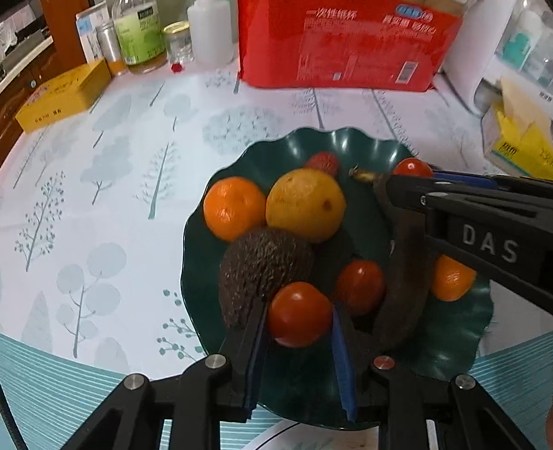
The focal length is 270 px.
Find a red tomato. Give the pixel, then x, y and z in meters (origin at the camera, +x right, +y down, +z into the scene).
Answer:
[299,314], at (0.009, 0.037, 0.107)

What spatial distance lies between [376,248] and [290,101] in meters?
0.207

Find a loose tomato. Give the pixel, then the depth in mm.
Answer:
(361,285), 158 mm

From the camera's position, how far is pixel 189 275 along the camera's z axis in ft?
0.561

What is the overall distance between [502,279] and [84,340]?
0.846 ft

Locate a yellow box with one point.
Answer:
(62, 93)

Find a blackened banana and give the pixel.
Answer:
(403, 292)

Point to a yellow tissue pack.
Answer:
(522, 137)

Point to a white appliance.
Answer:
(495, 23)

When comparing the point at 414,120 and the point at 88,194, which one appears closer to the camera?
the point at 88,194

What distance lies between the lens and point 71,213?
22.8 cm

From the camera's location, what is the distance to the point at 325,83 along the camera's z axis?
315 millimetres

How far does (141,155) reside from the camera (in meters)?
0.263

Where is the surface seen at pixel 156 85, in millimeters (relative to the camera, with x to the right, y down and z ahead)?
(-182, -211, 341)

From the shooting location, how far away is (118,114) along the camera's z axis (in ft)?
1.012

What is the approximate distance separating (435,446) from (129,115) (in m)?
0.476

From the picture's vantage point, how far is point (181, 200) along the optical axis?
0.762ft

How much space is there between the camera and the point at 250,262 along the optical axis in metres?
0.138

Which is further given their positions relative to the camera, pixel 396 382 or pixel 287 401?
pixel 287 401

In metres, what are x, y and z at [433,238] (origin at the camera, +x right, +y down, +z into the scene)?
(0.046, 0.004, 0.071)

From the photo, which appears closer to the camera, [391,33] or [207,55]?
[391,33]

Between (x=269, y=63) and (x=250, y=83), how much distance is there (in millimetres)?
45

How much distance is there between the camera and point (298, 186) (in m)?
0.173
